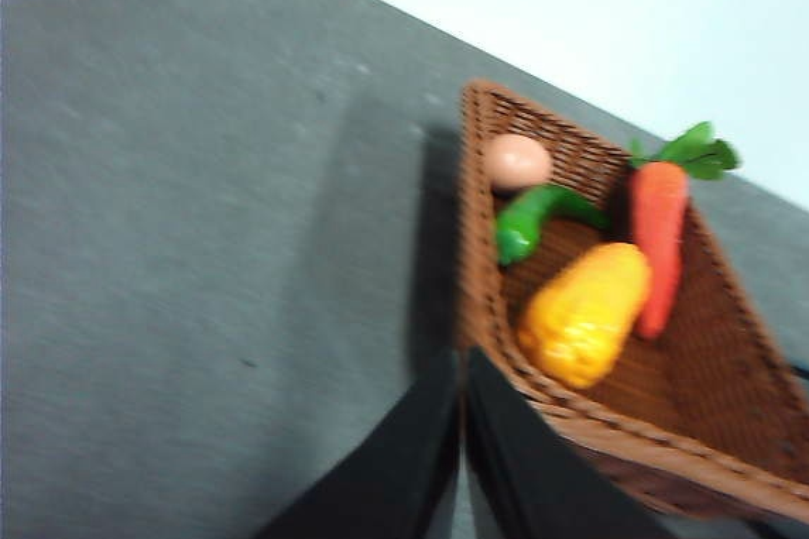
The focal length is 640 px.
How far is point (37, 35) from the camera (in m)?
0.352
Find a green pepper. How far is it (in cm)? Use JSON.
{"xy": [518, 223], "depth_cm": 36.4}
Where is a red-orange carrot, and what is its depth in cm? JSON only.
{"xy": [660, 189], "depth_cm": 44.7}
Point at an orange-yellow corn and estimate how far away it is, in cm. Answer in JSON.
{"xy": [579, 319], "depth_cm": 29.1}
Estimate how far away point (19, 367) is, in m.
0.209
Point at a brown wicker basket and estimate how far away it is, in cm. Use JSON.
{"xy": [700, 422], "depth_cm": 34.3}
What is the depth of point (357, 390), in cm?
27.1
